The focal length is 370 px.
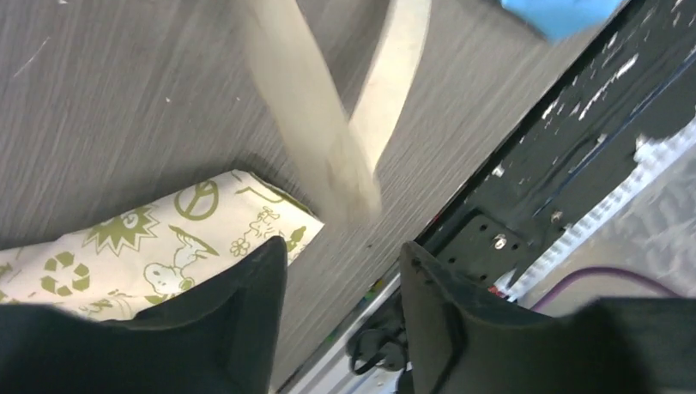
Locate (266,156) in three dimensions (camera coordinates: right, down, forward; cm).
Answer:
(-5.9, -2.9, 26.9)

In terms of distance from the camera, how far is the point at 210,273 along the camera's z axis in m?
0.271

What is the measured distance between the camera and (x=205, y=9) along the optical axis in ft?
0.716

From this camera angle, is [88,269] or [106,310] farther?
[106,310]

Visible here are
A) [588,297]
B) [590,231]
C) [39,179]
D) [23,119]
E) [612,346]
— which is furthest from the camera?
[588,297]

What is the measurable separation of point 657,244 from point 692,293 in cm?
9.7

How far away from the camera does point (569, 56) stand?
253 mm

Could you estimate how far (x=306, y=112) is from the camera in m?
0.254

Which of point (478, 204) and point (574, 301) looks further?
point (574, 301)

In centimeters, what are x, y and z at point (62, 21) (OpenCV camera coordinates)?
(-16.7, -10.2, 21.4)

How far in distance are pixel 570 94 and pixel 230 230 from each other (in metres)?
0.263

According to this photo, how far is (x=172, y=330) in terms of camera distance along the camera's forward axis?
5.1cm

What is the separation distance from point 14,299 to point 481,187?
33.9 cm

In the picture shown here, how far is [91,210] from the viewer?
0.908ft

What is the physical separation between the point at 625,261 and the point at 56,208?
0.493 metres

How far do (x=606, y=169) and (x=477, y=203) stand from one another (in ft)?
0.347

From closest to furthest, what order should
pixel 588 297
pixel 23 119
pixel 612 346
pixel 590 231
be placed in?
1. pixel 612 346
2. pixel 23 119
3. pixel 590 231
4. pixel 588 297

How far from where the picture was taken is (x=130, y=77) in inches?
9.16

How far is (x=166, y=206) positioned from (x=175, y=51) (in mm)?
99

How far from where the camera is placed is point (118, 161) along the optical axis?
0.260 m

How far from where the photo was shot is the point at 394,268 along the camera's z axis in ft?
1.096

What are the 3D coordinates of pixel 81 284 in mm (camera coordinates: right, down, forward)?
(-178, 59, 245)

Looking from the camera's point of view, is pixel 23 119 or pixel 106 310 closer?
pixel 23 119
